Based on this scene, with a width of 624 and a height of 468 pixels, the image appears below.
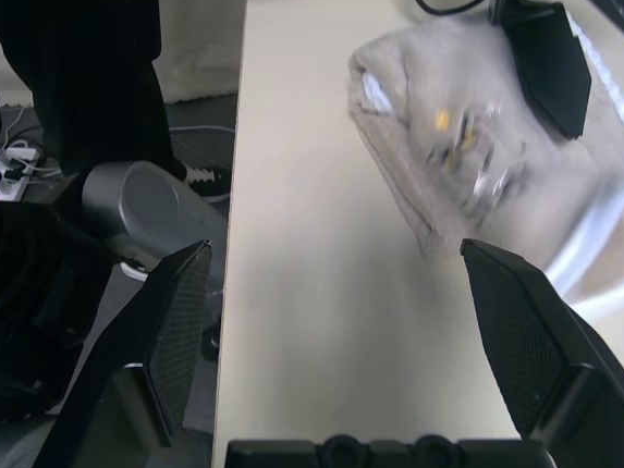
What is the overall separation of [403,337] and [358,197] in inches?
3.24

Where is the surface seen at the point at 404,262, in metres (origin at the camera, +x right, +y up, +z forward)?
(0.047, -0.015, 0.220)

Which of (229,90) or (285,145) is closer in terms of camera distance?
(285,145)

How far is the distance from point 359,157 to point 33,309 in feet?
0.801

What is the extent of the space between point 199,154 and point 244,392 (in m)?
1.099

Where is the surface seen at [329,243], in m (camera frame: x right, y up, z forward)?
(0.009, -0.005, 0.226)

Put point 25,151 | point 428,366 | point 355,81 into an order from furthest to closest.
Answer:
point 25,151
point 355,81
point 428,366

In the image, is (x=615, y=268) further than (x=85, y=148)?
No

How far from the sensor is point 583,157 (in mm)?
234

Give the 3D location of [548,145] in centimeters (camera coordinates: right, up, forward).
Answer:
(13.0, 4.9, 23.6)

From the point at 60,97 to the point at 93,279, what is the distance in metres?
0.429

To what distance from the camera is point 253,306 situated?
0.205 meters

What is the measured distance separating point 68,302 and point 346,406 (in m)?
0.233

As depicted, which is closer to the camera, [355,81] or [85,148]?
[355,81]

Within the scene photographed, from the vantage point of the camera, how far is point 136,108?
2.476 feet

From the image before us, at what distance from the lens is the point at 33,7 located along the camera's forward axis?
1.686ft

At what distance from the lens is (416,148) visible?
25.2 centimetres

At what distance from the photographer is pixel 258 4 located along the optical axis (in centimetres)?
33.7

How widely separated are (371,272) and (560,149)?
126 millimetres

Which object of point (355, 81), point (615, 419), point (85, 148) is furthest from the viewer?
point (85, 148)

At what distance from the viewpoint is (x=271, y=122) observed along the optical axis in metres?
0.271

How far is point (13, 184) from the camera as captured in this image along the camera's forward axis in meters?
1.129

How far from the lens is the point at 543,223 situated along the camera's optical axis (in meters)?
0.217
